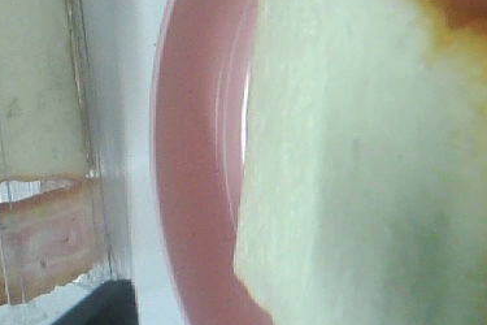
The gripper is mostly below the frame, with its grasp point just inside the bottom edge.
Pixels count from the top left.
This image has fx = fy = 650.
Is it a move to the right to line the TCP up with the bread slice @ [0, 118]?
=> No
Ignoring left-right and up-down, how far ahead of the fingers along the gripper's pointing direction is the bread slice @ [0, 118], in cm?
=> The forward offset of the bread slice @ [0, 118] from the gripper's fingertips along the gripper's pointing direction is 15.0 cm.
